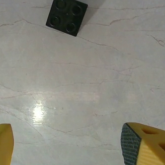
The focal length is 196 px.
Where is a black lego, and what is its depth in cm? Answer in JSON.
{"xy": [67, 14], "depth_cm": 17.9}
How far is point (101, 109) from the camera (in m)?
0.223
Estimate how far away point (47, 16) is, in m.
0.202
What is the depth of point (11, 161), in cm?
26.0
